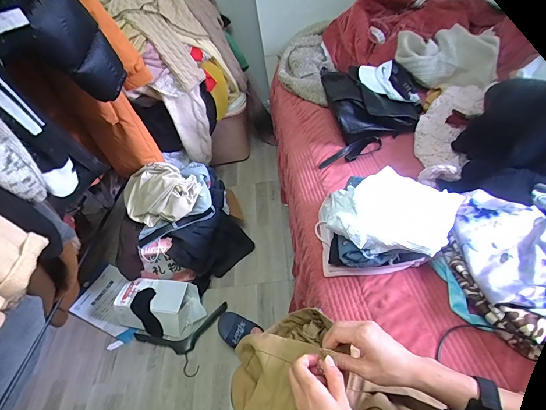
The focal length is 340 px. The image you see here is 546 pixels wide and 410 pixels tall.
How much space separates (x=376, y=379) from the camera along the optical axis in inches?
16.81

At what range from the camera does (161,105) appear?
4.582ft

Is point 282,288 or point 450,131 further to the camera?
point 282,288

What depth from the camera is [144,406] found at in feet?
3.586

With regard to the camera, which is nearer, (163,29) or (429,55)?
(429,55)

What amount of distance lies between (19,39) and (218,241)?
890 mm

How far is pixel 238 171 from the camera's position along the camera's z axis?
71.66 inches

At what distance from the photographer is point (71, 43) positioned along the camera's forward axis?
2.751 feet

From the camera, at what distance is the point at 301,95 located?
1335 mm

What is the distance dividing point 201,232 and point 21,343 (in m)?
0.630

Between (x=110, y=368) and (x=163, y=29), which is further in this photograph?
(x=163, y=29)

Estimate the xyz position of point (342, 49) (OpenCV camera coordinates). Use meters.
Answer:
(0.281, -0.627, 1.361)

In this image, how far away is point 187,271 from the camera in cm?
134.6

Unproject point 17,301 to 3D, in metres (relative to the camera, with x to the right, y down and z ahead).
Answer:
(-0.642, 0.243, 0.845)

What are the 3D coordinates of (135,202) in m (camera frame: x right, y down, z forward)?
(-0.517, -0.008, 1.266)

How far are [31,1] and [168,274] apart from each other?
3.100 ft

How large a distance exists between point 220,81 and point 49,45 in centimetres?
79.0

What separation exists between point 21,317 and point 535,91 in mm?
1494

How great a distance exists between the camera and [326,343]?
46.0cm

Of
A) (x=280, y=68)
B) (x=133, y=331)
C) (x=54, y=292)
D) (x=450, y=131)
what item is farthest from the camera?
(x=280, y=68)

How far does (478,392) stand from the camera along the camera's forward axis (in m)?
0.403

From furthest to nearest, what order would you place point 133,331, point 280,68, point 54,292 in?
1. point 280,68
2. point 133,331
3. point 54,292

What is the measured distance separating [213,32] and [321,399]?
58.99 inches
